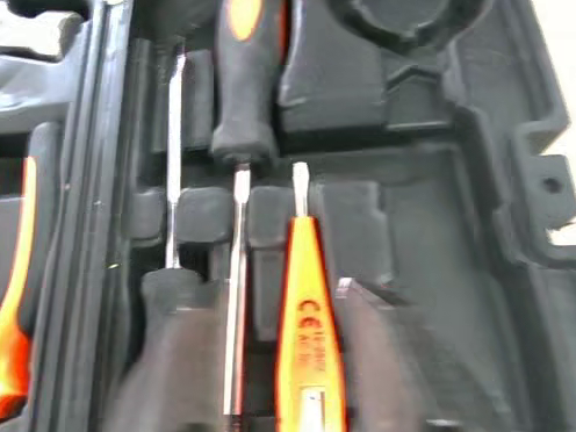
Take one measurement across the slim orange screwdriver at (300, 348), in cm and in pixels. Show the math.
Actual span ≈ 1.7 cm
Opposite edges: (278, 349), (340, 348)
Span in the image = √((340 − 278)² + (349 − 348)²) = 62 px
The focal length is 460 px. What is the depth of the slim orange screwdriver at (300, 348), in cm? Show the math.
Distance from the camera = focal length × actual span / span in the image = 460 × 1.7 / 62 = 12.6 cm
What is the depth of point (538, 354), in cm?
11.9
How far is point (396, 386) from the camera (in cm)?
8.0
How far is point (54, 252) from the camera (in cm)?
13.8
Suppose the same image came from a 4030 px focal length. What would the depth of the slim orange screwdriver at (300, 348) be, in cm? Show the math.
Distance from the camera = focal length × actual span / span in the image = 4030 × 1.7 / 62 = 110.5 cm
